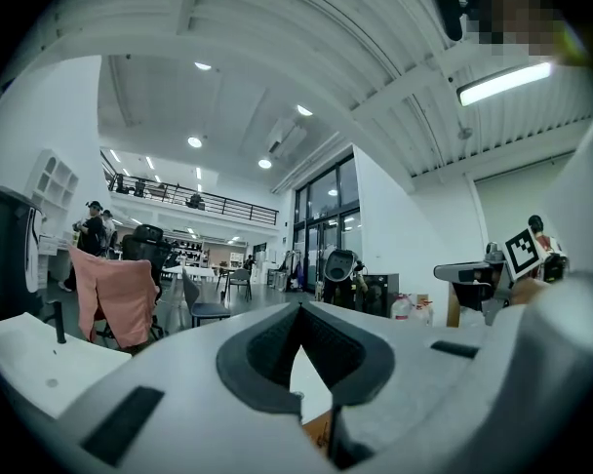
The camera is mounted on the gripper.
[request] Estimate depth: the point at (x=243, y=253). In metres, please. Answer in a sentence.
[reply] The camera is separated from the point at (x=243, y=253) by 6.827 metres.
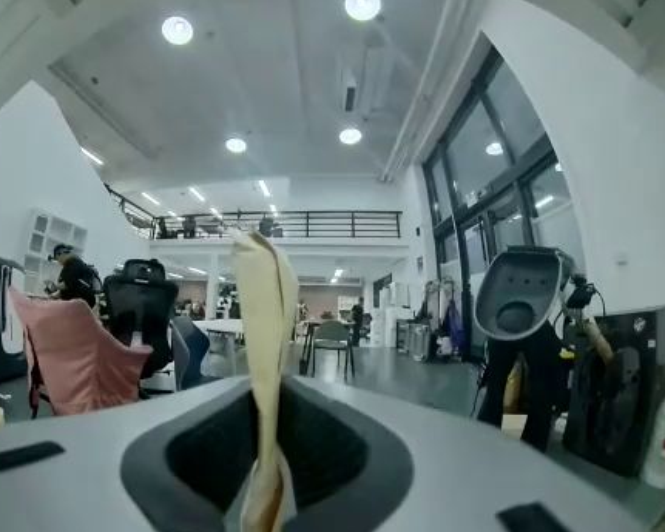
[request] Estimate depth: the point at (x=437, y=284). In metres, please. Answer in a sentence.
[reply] The camera is separated from the point at (x=437, y=284) by 4.556 metres.
